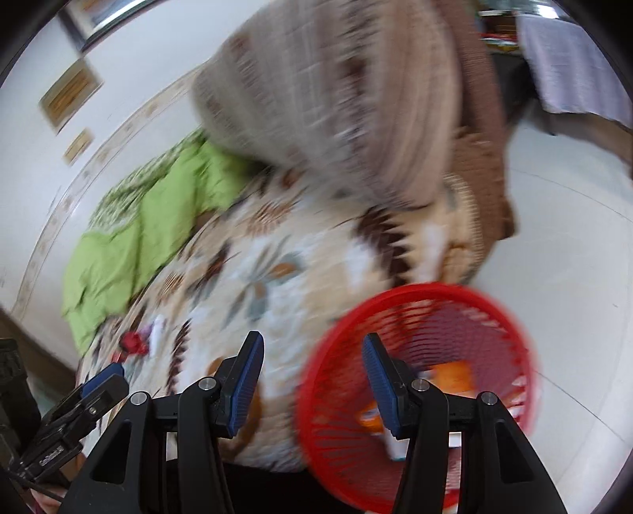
Estimate how far from the lens point (264, 297) is. Give it in centimeters. Tell me briefly.
=> I'd estimate 33.7 cm.
Work out whether point (489, 244) or point (162, 122) is the more distant one. Tell me briefly.
=> Point (162, 122).
Tell which is farther away: point (161, 204) or point (429, 180). Tell me briefly.
=> Point (161, 204).
In the actual world, point (489, 244) is how far from point (224, 176)? Give it in centimeters. Tell me briefly.
=> Somewhere around 71.4 cm.
Let me know the depth of point (224, 176). Give it in centimeters. Tell me briefly.
=> 66.8 cm from the camera.
Estimate the true distance between point (264, 297) and point (429, 180). Give it in centimeters. Tell me briefly.
=> It comes to 26.5 cm.
